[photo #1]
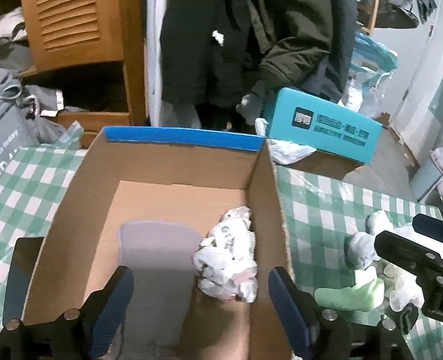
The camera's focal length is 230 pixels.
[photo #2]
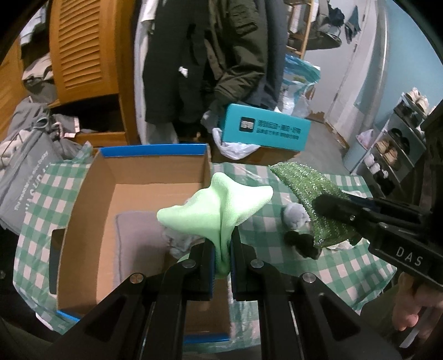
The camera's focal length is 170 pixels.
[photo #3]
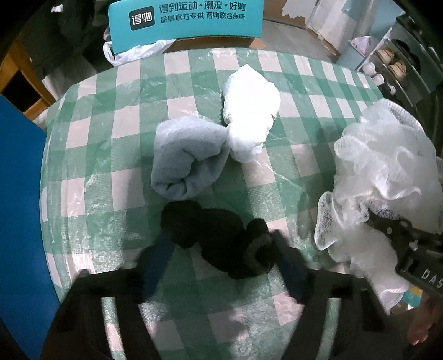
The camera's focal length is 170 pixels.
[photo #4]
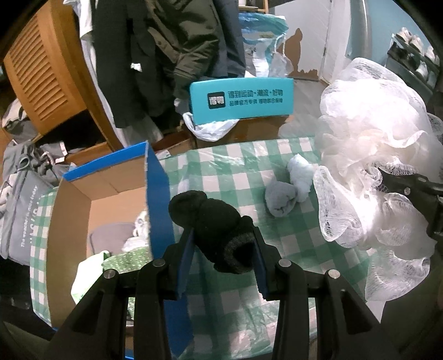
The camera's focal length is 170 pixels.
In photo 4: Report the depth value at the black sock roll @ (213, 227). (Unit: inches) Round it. ~4 in.
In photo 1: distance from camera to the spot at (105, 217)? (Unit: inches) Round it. ~12 in.
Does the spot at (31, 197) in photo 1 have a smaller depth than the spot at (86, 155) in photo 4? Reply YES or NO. YES.
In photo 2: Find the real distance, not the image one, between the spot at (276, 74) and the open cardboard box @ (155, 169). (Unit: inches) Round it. ~19 in.
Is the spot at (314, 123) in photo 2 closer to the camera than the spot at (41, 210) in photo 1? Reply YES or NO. NO.
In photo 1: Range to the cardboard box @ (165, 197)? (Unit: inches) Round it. ~13 in.
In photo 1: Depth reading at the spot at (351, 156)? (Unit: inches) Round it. ~23 in.
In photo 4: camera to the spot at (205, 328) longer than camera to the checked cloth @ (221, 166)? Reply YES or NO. NO.
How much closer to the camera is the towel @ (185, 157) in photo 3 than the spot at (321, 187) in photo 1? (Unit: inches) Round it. 11 in.
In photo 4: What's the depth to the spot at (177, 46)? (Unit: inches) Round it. ~16 in.
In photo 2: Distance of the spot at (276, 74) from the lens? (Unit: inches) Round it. ~18 in.
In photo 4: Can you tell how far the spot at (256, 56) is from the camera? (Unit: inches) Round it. ~17 in.
